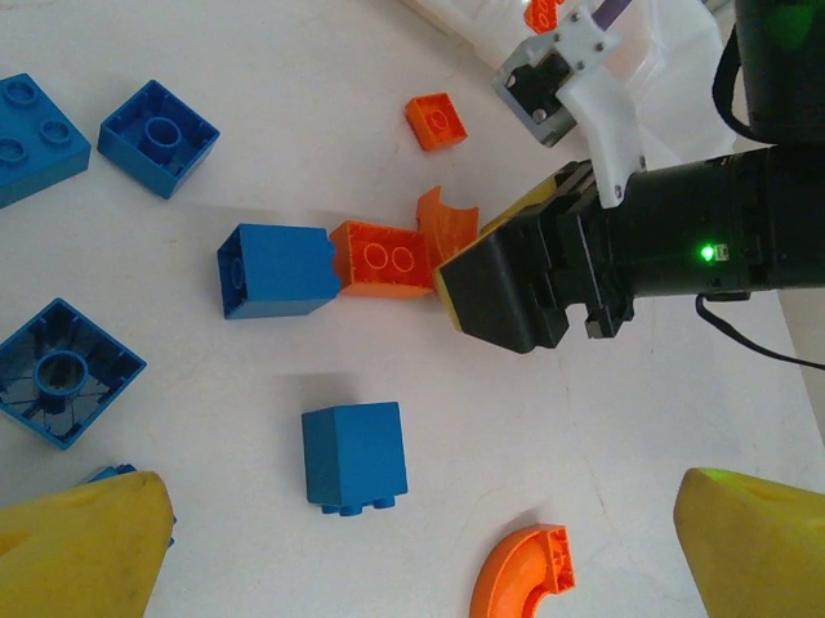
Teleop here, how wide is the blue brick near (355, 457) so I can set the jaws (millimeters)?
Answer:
43 millimeters
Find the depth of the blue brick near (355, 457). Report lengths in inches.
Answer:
7.9 inches
